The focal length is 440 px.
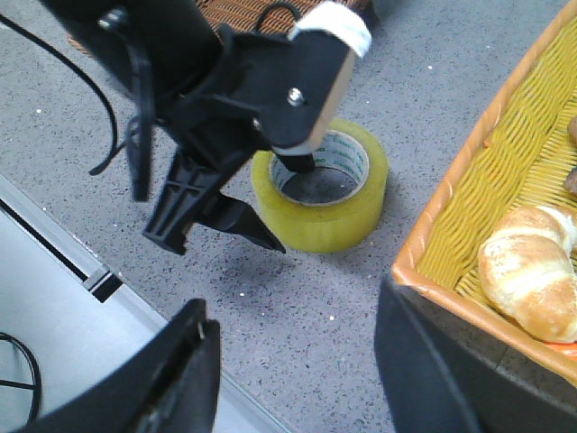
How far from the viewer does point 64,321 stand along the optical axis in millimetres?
1268

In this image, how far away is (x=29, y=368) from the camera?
1204 millimetres

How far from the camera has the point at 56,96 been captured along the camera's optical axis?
1.698 ft

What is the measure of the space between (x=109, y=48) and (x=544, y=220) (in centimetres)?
28.2

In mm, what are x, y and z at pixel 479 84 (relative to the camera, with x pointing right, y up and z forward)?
(201, 126, 463)

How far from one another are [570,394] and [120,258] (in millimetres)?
348

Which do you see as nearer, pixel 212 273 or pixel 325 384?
pixel 325 384

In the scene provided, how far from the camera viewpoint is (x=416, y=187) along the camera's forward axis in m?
0.397

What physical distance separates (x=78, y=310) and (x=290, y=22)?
3.574 ft

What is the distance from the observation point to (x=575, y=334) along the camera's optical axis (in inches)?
10.56

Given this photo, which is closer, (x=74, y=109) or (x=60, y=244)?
(x=60, y=244)

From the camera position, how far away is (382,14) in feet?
1.805

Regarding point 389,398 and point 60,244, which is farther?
point 60,244

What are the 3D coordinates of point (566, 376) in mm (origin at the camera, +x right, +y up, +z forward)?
(148, -90, 236)

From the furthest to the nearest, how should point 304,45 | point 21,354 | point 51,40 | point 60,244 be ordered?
point 21,354 > point 51,40 > point 60,244 > point 304,45

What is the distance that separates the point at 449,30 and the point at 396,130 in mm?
173

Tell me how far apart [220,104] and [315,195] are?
20.0 cm

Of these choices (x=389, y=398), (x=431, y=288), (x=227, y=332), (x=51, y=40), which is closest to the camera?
(x=389, y=398)

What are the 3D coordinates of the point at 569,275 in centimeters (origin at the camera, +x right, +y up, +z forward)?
(17.4, -4.3, 27.5)

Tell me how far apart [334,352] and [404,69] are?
0.318m

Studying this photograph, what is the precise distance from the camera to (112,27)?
190 millimetres

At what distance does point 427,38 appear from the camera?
515mm

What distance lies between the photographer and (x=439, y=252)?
0.298m
